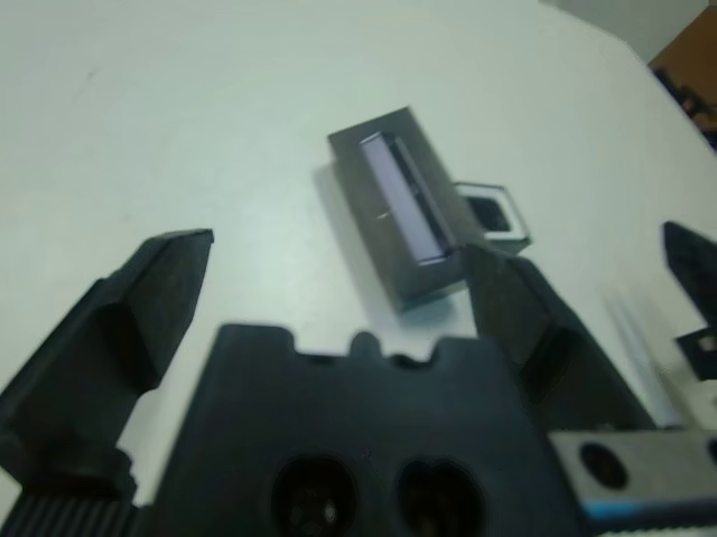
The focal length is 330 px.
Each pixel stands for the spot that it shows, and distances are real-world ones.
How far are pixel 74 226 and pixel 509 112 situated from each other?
38.3cm

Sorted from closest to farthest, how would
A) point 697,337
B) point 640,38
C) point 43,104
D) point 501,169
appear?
point 43,104
point 697,337
point 501,169
point 640,38

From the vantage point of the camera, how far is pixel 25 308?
0.125m

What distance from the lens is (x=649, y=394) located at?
22.5cm

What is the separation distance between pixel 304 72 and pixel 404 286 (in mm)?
192

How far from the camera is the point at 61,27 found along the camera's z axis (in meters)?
0.195

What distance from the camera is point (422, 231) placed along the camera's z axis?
17.6 centimetres

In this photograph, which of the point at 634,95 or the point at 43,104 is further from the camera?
the point at 634,95

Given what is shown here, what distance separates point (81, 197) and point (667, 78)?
1.740 metres

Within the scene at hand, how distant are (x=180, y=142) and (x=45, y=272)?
95 mm

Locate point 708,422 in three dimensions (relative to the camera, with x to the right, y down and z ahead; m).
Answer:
(0.279, 0.115, 0.235)

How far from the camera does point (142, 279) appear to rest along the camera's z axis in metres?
0.075

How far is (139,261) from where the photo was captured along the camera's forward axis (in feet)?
0.260

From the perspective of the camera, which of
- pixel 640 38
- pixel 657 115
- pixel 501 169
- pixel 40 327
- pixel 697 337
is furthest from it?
pixel 640 38

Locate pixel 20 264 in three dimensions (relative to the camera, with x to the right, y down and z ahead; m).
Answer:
(-0.128, -0.002, 0.131)

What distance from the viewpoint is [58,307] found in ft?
0.423

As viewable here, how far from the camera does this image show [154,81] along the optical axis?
0.200 metres

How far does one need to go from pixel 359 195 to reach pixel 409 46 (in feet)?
0.790

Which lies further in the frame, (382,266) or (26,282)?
(382,266)

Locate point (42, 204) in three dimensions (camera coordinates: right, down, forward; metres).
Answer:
(-0.131, -0.029, 0.145)

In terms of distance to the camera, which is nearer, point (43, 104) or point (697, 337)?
point (43, 104)

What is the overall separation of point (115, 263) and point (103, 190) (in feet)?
0.133

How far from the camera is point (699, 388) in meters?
0.248
